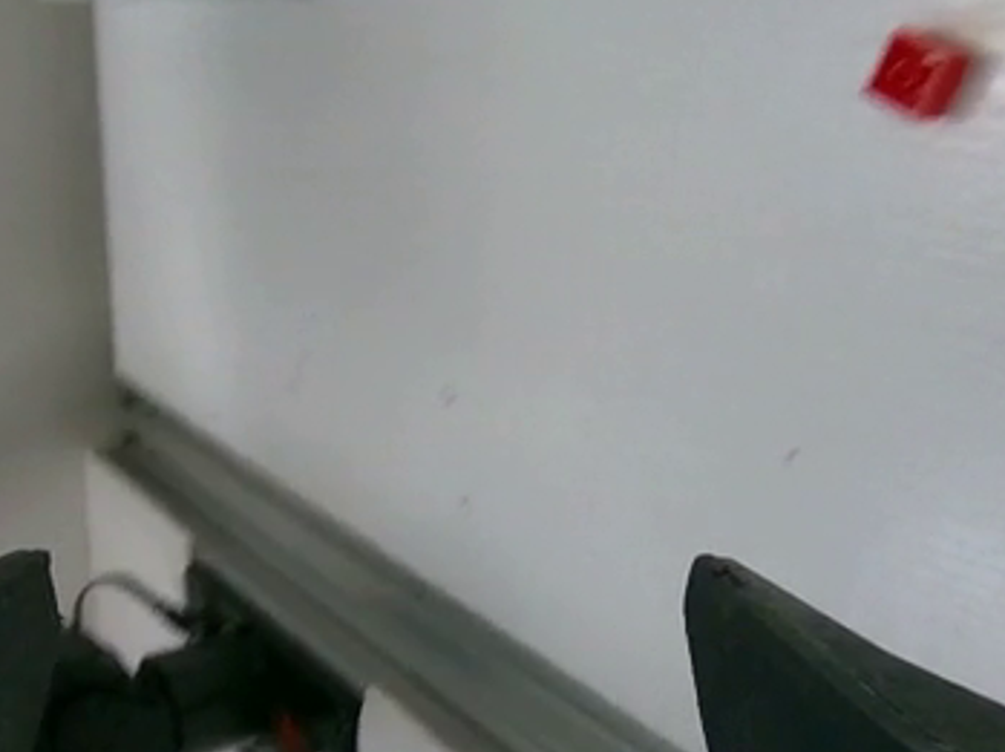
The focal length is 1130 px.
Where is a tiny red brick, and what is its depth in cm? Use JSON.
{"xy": [920, 70], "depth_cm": 25.0}
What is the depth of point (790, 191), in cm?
29.4
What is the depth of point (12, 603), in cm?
13.4
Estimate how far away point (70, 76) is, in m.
0.760
